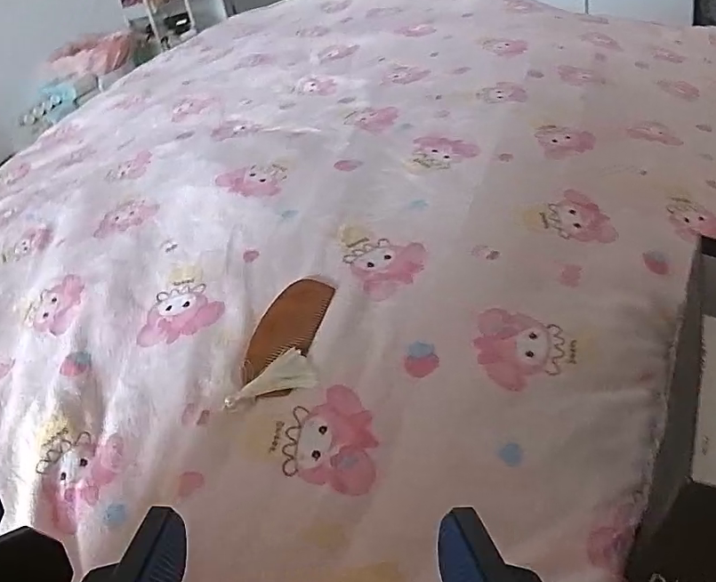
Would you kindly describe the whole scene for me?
A brown comb with a pale tassel lies on a pink bedspread printed with cartoon characters and strawberries. A dark box-like object stands at the right edge, and dark gripper parts show along the bottom. Some shelving and pink and blue items are blurred in the background at the upper left.
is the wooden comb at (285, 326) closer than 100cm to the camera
Yes
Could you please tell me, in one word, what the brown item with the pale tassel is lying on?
Bedspread
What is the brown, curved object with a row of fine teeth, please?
A comb
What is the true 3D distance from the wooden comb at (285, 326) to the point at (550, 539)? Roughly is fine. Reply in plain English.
approx 27cm
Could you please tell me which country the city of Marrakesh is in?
Morocco
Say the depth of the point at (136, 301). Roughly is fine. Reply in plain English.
About 50cm from the camera.
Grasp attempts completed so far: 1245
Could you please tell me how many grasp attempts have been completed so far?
1245 grasp attempts
